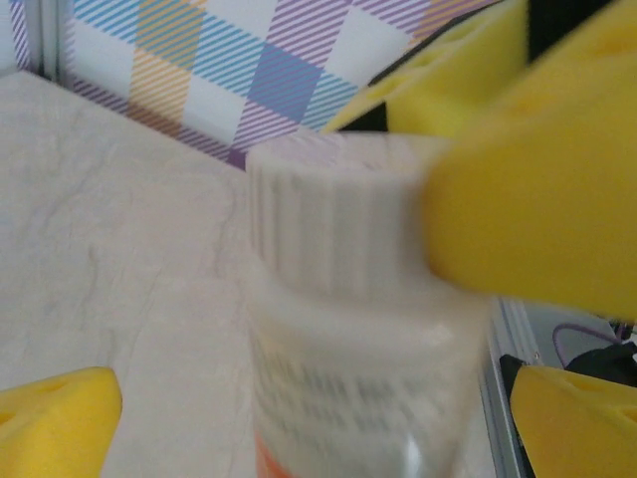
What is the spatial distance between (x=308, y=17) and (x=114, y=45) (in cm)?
29.0

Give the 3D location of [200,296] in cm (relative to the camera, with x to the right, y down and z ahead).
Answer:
(-11.5, 5.7, 39.9)

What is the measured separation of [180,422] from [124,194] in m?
0.27

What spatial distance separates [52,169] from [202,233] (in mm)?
180

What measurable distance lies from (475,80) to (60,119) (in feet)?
1.84

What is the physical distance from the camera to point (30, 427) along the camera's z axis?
67mm

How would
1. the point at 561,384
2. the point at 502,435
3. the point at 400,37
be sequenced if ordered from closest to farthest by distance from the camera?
the point at 561,384
the point at 502,435
the point at 400,37

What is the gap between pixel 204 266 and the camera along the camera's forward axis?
0.43m

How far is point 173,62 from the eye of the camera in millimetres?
569

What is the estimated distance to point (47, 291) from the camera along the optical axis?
1.113ft

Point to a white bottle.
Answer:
[348, 329]

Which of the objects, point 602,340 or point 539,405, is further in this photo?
point 602,340

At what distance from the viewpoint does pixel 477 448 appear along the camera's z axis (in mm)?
402

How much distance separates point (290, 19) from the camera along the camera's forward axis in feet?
1.67

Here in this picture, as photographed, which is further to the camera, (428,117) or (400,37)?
(400,37)

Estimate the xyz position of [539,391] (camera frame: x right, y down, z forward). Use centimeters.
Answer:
(4.8, 3.2, 8.2)

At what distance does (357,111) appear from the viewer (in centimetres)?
9.2

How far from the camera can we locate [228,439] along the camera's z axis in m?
0.31
